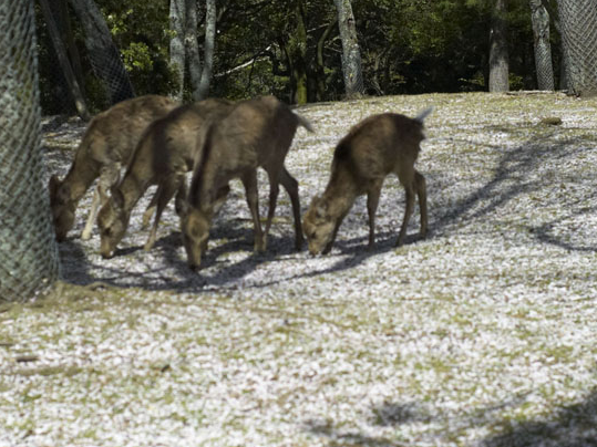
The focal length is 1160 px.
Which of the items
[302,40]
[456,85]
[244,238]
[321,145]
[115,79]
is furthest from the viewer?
[456,85]

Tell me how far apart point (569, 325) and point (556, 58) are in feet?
138

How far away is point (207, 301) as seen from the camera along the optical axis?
9310 mm

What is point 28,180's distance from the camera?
881 cm

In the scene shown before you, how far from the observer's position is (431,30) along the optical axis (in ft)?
131

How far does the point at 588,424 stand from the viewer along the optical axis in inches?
251

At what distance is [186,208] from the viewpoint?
1144cm

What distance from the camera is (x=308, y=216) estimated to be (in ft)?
39.1

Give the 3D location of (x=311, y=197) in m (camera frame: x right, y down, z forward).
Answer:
(0.17, -0.34, 15.16)

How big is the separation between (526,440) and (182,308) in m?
3.41

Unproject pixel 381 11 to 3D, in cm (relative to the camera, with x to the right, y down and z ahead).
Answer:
(315, -806, 4364)

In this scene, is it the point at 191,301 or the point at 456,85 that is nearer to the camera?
the point at 191,301

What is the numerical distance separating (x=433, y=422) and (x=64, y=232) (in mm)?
7533

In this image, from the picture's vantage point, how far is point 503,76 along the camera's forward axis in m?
38.7

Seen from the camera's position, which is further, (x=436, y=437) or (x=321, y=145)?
(x=321, y=145)

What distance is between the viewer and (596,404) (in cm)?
667

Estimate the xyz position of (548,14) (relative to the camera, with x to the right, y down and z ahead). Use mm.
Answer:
(7781, -6495, 35850)

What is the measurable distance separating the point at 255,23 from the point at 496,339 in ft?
117

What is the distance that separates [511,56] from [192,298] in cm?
4283

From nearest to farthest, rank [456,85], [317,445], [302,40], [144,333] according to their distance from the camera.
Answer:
[317,445] < [144,333] < [302,40] < [456,85]

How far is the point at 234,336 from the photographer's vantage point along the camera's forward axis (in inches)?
315

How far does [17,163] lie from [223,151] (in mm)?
3330

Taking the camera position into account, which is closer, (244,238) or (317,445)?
(317,445)
